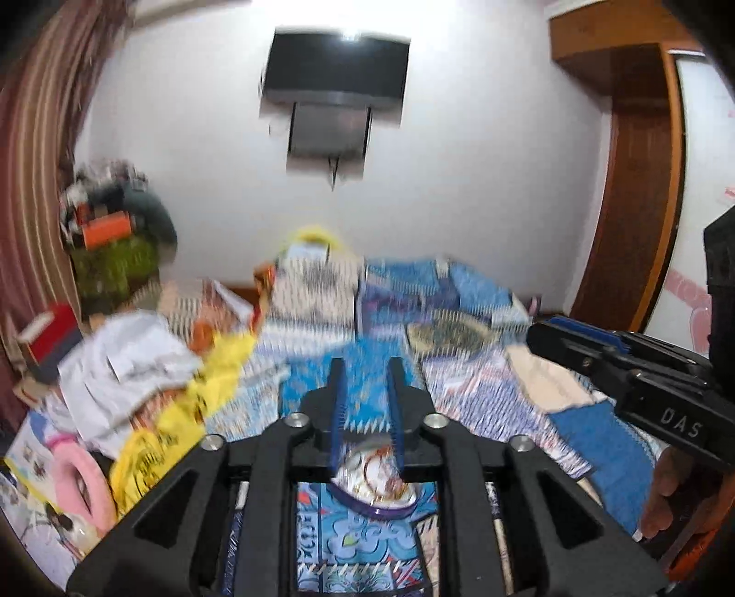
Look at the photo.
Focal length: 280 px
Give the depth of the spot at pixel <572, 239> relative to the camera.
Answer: 1.78 m
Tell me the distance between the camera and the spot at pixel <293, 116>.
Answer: 1.17 m
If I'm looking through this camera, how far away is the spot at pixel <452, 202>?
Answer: 1.56 m
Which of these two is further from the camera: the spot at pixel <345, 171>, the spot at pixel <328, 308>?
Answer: the spot at pixel <345, 171>
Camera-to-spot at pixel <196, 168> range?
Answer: 1.25 m
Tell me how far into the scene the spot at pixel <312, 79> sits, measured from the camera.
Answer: 1.09 m
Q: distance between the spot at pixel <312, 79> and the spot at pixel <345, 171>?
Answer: 0.55 m
